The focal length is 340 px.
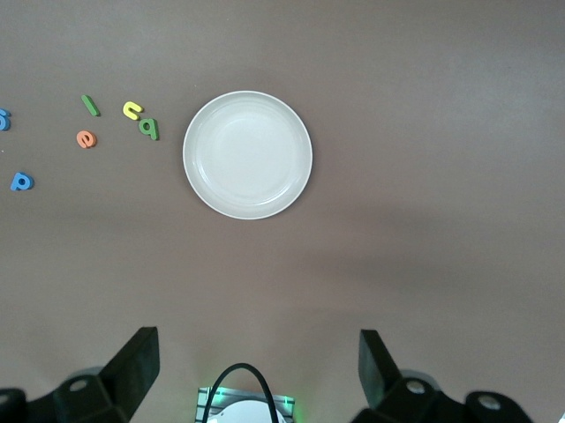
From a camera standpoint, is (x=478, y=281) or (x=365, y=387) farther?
(x=478, y=281)

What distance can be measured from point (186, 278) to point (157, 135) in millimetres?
253

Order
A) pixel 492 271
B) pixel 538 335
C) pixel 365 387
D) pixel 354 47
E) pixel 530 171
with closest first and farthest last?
1. pixel 365 387
2. pixel 354 47
3. pixel 530 171
4. pixel 492 271
5. pixel 538 335

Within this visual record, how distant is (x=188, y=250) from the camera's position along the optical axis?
0.598 meters

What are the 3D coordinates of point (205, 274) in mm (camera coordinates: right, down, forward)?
(-142, 111, 612)

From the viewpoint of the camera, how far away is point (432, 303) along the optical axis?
63.7 centimetres

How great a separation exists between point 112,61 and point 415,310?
2.176 ft

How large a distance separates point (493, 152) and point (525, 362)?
44.1cm

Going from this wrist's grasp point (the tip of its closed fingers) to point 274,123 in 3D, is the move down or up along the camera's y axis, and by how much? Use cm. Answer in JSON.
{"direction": "up", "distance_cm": 19.9}

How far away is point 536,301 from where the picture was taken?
640mm

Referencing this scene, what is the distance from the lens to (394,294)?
630 mm

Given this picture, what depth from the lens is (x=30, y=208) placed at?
22.45 inches

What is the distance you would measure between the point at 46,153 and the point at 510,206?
0.779 m

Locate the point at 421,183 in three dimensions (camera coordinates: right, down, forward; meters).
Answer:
(0.229, -0.049, 0.571)

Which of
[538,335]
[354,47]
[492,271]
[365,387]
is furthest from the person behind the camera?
[538,335]

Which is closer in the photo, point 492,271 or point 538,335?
point 492,271

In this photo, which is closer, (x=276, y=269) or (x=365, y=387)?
(x=365, y=387)

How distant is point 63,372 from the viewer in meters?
0.669

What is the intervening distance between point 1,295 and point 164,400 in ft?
1.200

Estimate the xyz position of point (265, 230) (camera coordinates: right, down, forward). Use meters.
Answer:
(-0.033, 0.030, 0.589)

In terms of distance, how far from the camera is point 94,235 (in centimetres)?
58.7

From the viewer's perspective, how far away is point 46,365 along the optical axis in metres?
0.663

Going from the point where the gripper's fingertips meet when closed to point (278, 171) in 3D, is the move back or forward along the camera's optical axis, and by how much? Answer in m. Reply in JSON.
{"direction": "forward", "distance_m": 0.391}

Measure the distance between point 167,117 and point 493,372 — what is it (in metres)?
0.784

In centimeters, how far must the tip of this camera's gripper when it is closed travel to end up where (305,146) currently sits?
40.3

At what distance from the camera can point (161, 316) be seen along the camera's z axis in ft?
2.086

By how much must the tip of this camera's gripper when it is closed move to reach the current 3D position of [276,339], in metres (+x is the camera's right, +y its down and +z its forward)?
(-0.004, 0.184, 0.490)
